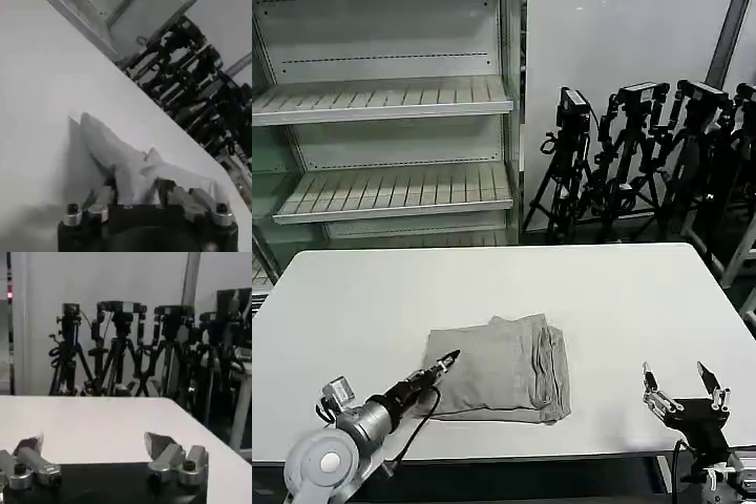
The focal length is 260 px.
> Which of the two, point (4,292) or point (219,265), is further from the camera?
Point (219,265)
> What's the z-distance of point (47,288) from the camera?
Approx. 5.0 ft
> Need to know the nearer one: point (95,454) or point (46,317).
Point (95,454)
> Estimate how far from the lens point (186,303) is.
Approx. 6.1 ft
